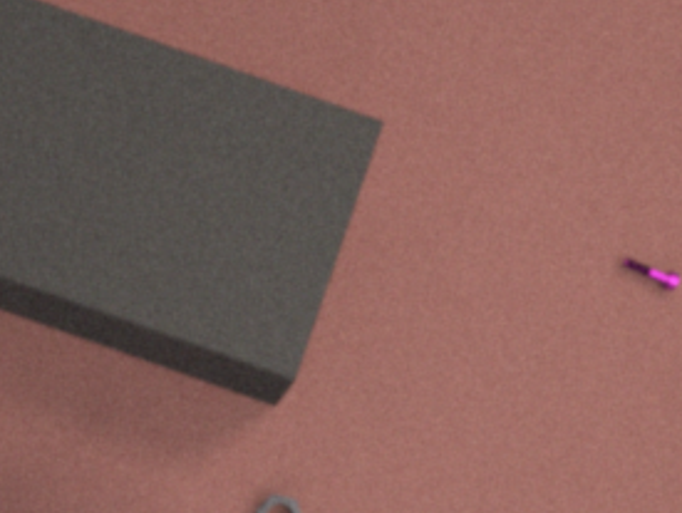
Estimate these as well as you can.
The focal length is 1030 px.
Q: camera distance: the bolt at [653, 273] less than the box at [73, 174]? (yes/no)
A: no
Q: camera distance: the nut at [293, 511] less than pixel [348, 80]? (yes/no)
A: yes
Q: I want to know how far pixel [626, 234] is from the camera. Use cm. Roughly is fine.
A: 53 cm
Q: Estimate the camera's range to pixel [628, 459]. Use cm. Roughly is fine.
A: 50 cm
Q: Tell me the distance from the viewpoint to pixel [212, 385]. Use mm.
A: 479 mm
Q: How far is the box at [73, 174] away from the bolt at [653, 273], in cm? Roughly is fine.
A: 28 cm
